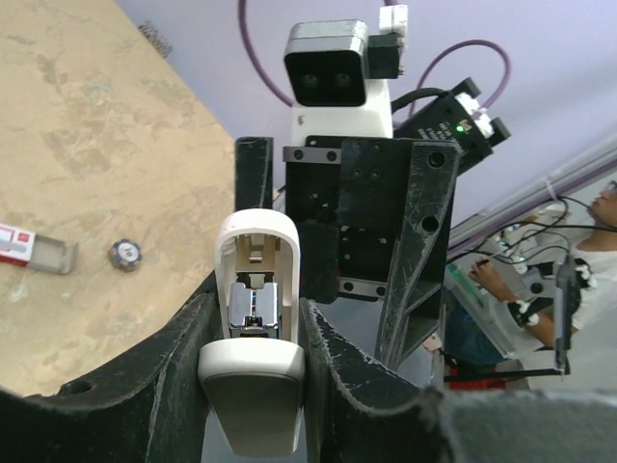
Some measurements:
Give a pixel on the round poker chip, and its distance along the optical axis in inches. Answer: <125, 253>, 20.2in
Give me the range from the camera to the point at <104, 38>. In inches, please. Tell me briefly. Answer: I'd estimate 28.6in.
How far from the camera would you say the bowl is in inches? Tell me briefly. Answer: I can't see the bowl here.
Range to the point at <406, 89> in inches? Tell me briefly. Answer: 30.9in or so.
